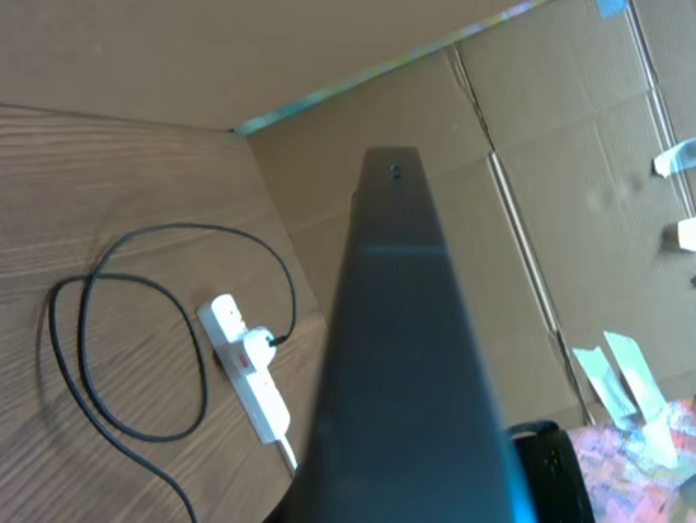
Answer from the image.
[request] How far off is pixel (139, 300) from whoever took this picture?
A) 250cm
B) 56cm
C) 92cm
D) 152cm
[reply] B) 56cm
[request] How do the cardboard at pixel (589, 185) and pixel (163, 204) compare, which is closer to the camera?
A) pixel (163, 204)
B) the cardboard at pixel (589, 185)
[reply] A) pixel (163, 204)
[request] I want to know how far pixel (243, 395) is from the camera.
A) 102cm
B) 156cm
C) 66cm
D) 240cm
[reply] C) 66cm
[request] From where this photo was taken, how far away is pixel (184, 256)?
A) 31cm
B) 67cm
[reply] B) 67cm
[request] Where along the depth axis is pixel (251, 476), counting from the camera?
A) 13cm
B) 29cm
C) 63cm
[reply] C) 63cm
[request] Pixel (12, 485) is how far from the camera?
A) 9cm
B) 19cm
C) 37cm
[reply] C) 37cm
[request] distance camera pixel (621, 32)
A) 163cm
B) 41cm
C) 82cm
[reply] C) 82cm
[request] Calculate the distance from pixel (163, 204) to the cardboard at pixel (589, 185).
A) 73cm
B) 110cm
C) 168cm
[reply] A) 73cm
